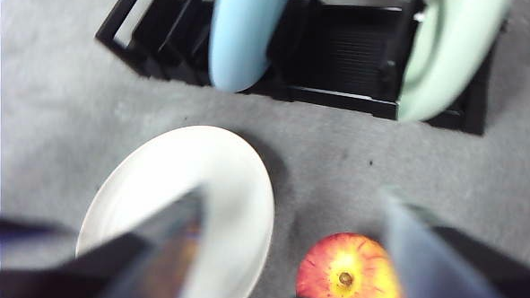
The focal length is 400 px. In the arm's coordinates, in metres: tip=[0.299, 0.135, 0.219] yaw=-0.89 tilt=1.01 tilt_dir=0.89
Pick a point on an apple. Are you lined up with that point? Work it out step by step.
Apple: pixel (350, 284)
Spot straight below the gripper: (365, 289)
Gap right in the picture ≈ -0.010 m
Gap up in the picture ≈ 0.004 m
Picture right, in the arm's axes = (cos(yaw), sin(yaw)) = (cos(-0.89), sin(-0.89)) = (0.629, -0.777)
Picture up, in the arm's axes = (-sin(yaw), cos(yaw)) = (0.777, 0.629)
Move = gap right × picture right + gap up × picture up = -0.010 × (0.629, -0.777) + 0.004 × (0.777, 0.629) = (-0.003, 0.010) m
Target = tip + move = (0.299, 0.135) + (-0.003, 0.010) = (0.296, 0.145) m
Length of the move = √((-0.003)² + 0.010²) = 0.010 m
Lined up (within 0.02 m)? 0.010 < 0.02, so yes
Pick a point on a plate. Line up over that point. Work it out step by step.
Plate: pixel (220, 180)
Spot straight below the gripper: (365, 289)
Gap right in the picture ≈ -0.138 m
Gap up in the picture ≈ 0.114 m
Picture right, in the arm's axes = (cos(yaw), sin(yaw)) = (cos(-0.89), sin(-0.89)) = (0.629, -0.777)
Picture up, in the arm's axes = (-sin(yaw), cos(yaw)) = (0.777, 0.629)
Move = gap right × picture right + gap up × picture up = -0.138 × (0.629, -0.777) + 0.114 × (0.777, 0.629) = (0.002, 0.179) m
Target = tip + move = (0.299, 0.135) + (0.002, 0.179) = (0.301, 0.314) m
Length of the move = √(0.002² + 0.179²) = 0.179 m
Lined up before the move (within 0.02 m)? 0.179 ≥ 0.02, so no
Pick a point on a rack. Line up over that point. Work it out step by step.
Rack: pixel (350, 55)
Spot straight below the gripper: (365, 289)
Gap right in the picture ≈ 0.000 m
Gap up in the picture ≈ 0.229 m
Picture right, in the arm's axes = (cos(yaw), sin(yaw)) = (cos(-0.89), sin(-0.89)) = (0.629, -0.777)
Picture up, in the arm's axes = (-sin(yaw), cos(yaw)) = (0.777, 0.629)
Move = gap right × picture right + gap up × picture up = 0.000 × (0.629, -0.777) + 0.229 × (0.777, 0.629) = (0.178, 0.144) m
Target = tip + move = (0.299, 0.135) + (0.178, 0.144) = (0.477, 0.279) m
Length of the move = √(0.178² + 0.144²) = 0.229 m
Lined up before the move (within 0.02 m)? 0.229 ≥ 0.02, so no
